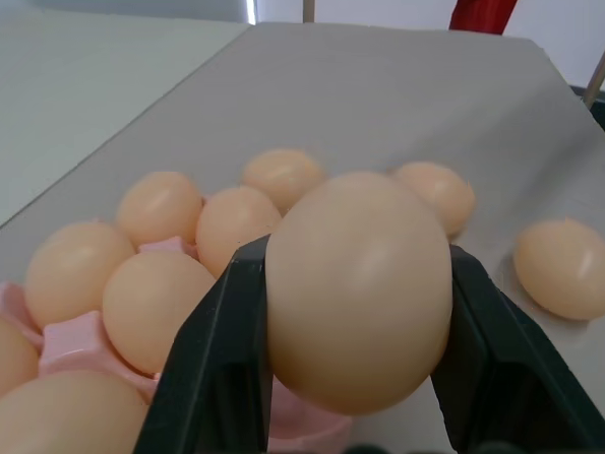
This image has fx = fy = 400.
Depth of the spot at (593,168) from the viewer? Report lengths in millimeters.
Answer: ~264mm
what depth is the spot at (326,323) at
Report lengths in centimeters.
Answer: ~6.6cm
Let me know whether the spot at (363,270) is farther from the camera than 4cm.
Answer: Yep
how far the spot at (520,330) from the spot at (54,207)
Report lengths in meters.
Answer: ~0.265m
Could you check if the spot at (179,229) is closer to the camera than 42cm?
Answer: Yep
